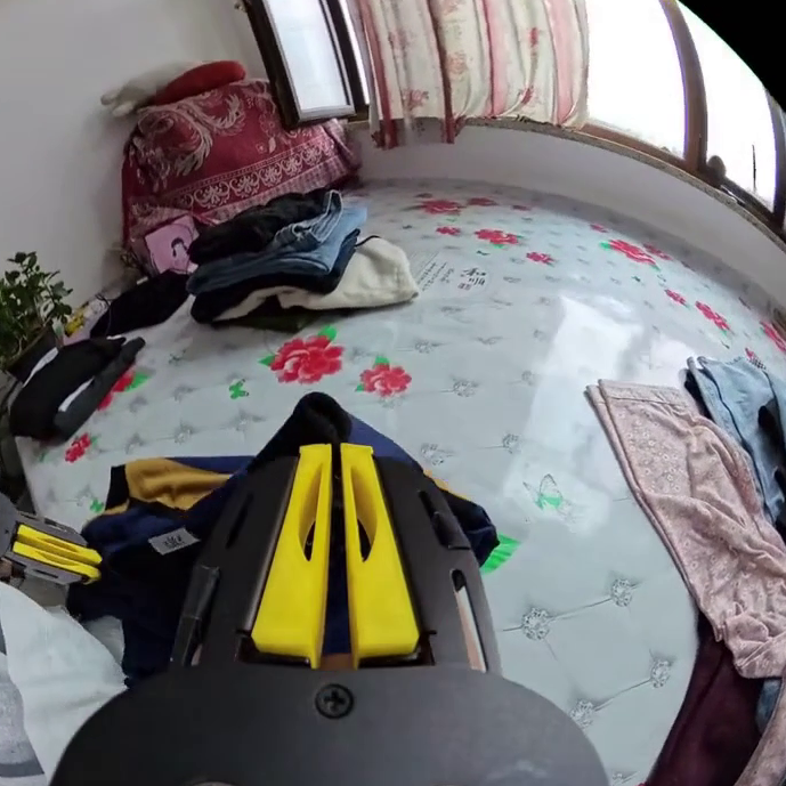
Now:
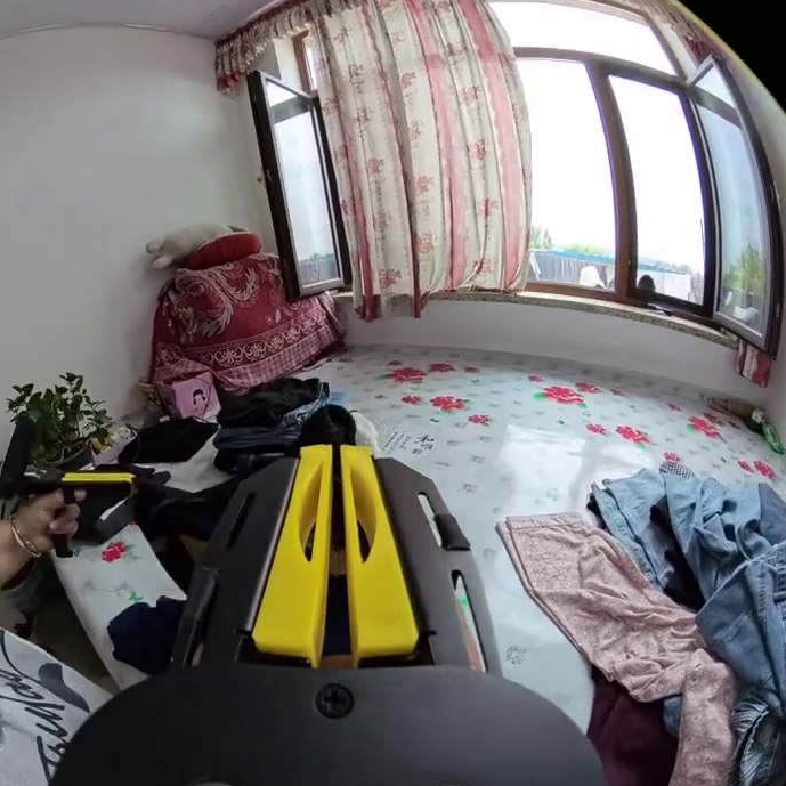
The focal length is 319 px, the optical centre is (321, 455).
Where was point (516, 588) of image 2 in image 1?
[617, 486]
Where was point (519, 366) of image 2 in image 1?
[577, 213]
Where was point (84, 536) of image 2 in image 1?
[46, 435]
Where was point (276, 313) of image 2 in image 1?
[270, 141]
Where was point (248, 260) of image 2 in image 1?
[229, 87]
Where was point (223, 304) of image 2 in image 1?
[198, 134]
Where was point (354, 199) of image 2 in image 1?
[363, 16]
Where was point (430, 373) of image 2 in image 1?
[469, 206]
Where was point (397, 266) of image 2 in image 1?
[423, 86]
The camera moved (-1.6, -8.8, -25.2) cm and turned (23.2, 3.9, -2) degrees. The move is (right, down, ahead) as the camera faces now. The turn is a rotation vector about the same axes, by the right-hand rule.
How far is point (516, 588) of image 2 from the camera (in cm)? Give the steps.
Match in image 1: (617, 486)
Lens distortion: too large to triangulate
Estimated depth ≈ 56.9 cm
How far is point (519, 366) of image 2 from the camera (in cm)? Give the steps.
Match in image 1: (577, 213)
Lens distortion: too large to triangulate
Estimated depth ≈ 161.9 cm
